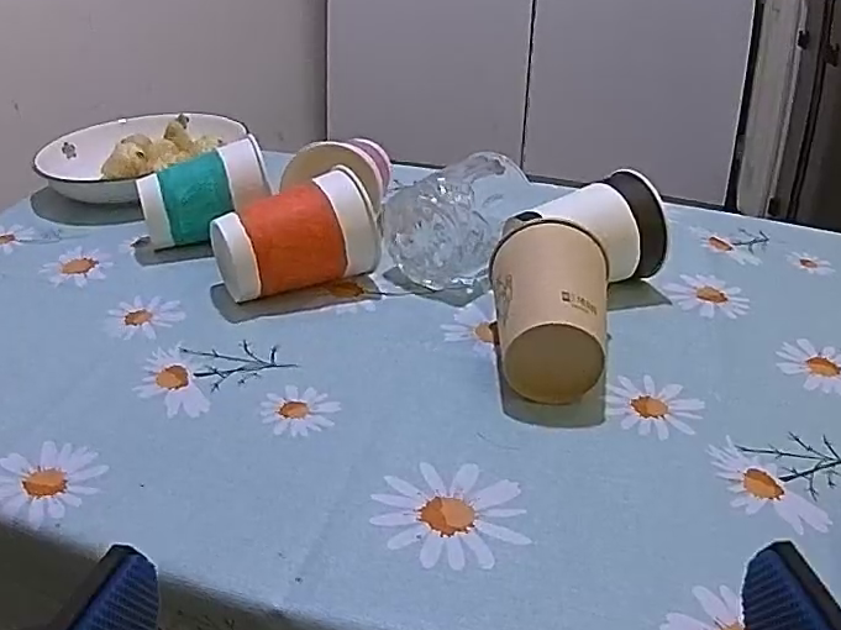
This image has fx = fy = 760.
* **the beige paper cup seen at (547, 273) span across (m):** 0.055
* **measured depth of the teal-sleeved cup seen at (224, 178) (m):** 0.508
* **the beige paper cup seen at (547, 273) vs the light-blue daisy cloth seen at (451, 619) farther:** beige paper cup
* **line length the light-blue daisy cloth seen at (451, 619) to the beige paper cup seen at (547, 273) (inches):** 7.5
